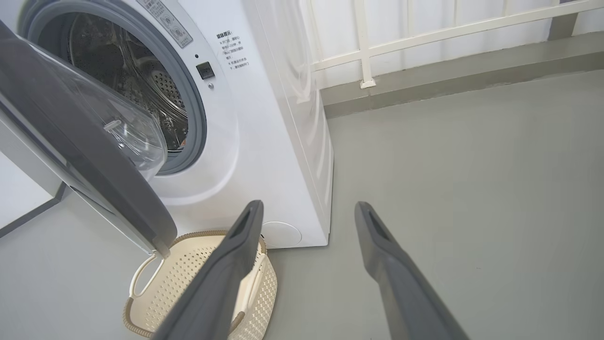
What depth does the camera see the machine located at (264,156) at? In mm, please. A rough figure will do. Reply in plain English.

The distance from the camera to the machine located at (264,156) is 403 millimetres.

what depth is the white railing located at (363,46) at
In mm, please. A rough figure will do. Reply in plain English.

The depth of the white railing located at (363,46) is 976 millimetres.

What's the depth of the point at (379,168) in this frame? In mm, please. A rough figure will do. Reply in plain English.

The distance between the lens and the point at (379,168) is 724 millimetres.

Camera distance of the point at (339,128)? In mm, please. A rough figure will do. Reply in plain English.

The point at (339,128) appears at a camera distance of 1008 millimetres.

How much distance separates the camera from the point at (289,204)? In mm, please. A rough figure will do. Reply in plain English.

The distance between the lens and the point at (289,204) is 472 millimetres.

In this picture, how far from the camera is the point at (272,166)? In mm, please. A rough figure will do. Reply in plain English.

The camera sees the point at (272,166) at a depth of 416 millimetres.

